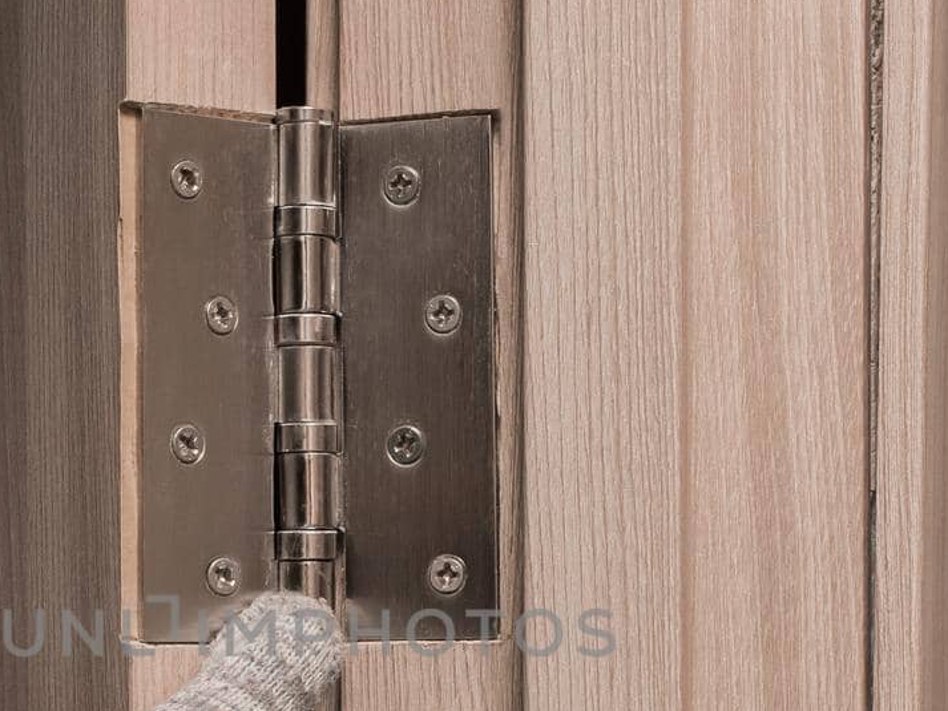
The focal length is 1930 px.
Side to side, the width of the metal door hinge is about 0.067 m.
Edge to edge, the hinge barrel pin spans 0.012 m.
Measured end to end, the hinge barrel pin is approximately 0.093 m.
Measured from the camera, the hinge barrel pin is 0.369 m away.
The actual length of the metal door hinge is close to 0.101 m.
